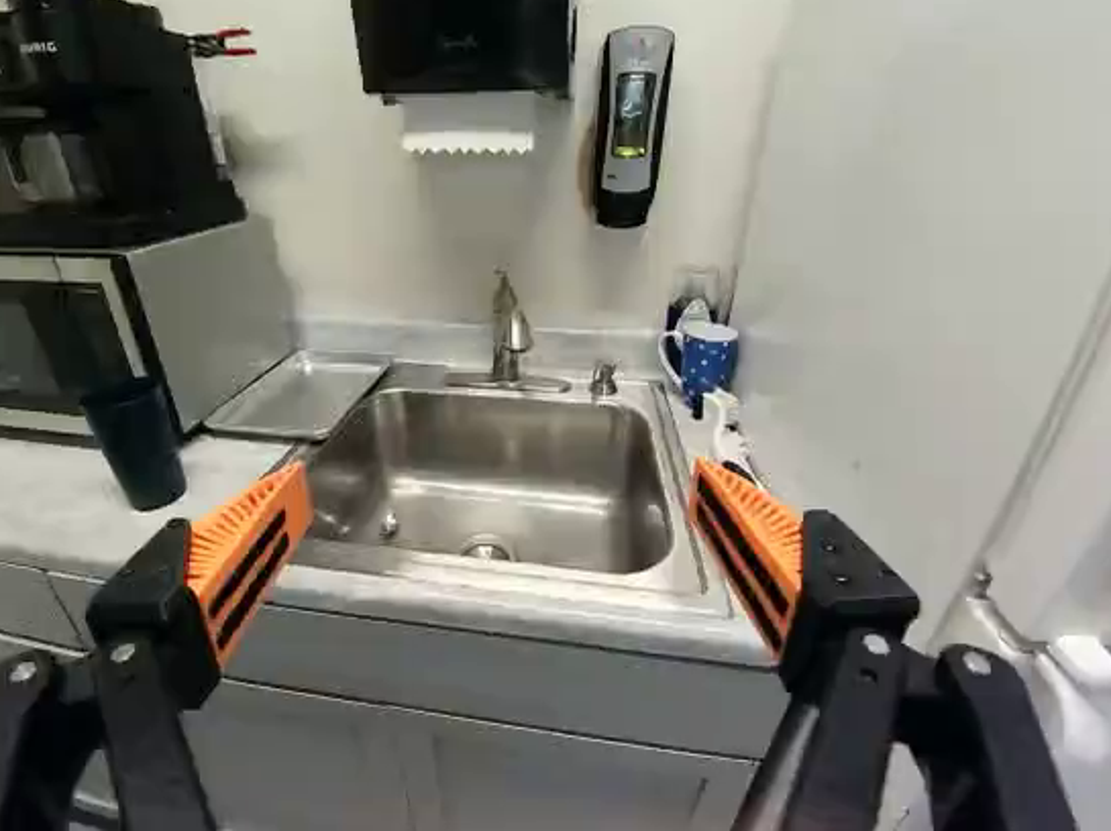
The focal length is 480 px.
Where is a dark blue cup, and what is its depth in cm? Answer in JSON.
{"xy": [135, 442], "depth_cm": 60.1}
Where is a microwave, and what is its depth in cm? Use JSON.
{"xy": [204, 322], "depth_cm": 79.5}
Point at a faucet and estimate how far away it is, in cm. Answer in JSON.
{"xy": [512, 330], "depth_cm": 72.4}
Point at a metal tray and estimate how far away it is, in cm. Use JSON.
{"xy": [302, 396], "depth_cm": 94.7}
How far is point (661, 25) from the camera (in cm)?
74.7
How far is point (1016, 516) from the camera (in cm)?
29.3
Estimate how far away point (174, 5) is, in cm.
85.3
